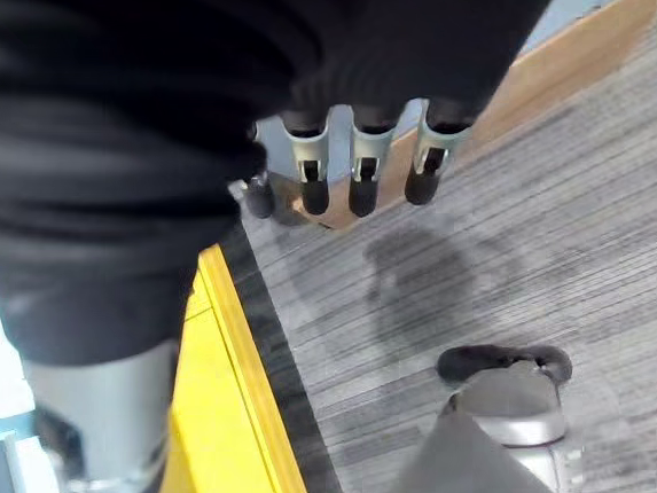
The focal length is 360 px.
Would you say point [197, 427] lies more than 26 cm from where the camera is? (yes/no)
yes

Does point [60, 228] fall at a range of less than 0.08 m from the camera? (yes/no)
yes

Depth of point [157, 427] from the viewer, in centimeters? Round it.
Maybe 7 cm.

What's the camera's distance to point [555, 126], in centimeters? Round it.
59 cm.

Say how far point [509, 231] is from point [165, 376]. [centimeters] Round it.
roughly 62 cm

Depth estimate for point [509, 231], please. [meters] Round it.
I'd estimate 0.60 m.

